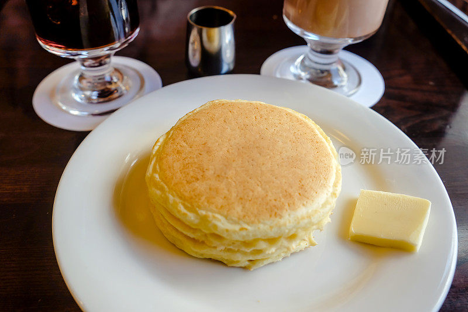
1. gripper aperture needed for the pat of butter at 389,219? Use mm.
~42 millimetres
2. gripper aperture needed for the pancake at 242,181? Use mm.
~108 millimetres
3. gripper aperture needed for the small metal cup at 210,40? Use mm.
~36 millimetres
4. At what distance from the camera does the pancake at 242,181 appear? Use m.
~0.326 metres
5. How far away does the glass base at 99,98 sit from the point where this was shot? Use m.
~0.438 metres
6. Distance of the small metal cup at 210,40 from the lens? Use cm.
~43.4 centimetres
